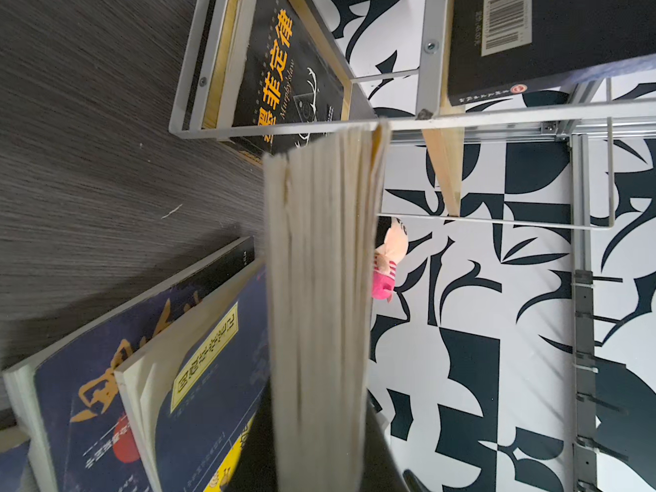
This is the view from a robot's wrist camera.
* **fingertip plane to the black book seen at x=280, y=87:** 10.7 inches
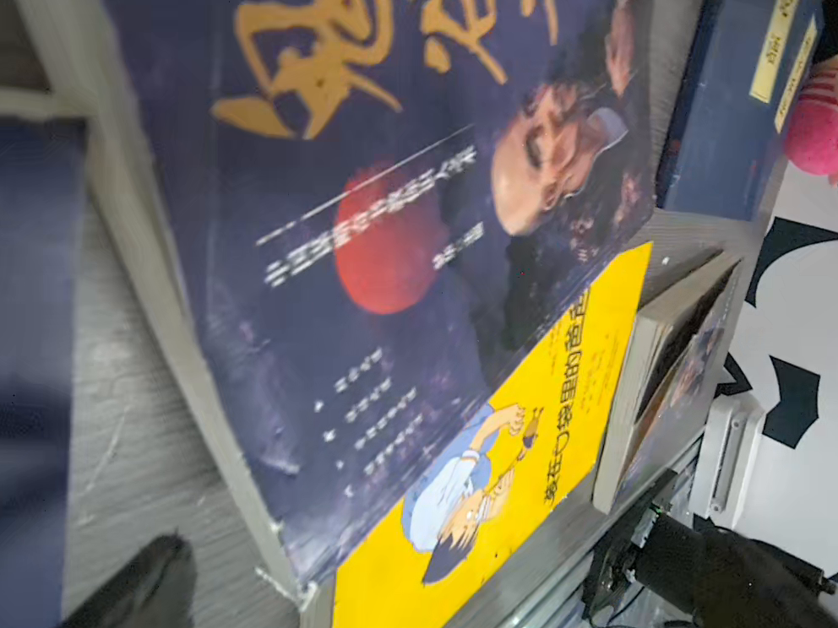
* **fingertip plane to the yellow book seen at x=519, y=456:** 5.0 inches
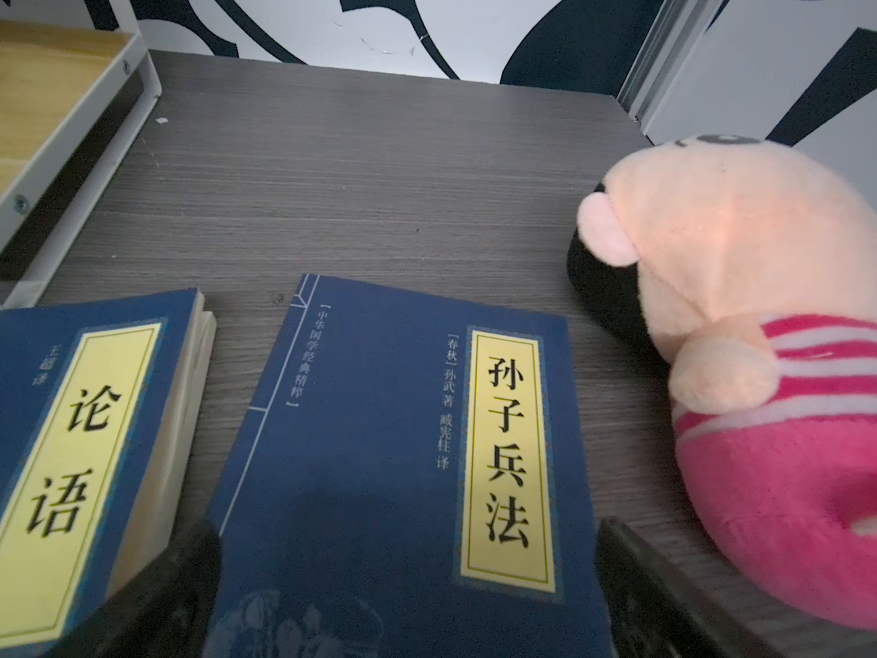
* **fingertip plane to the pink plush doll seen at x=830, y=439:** 0.8 inches
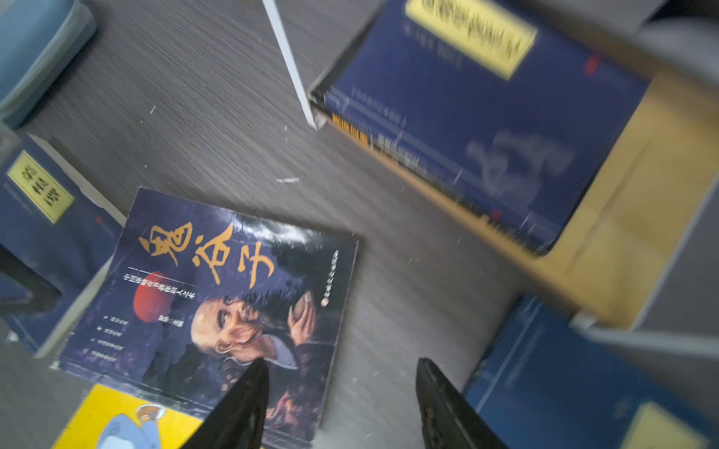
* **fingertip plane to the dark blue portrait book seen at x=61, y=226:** 6.6 inches
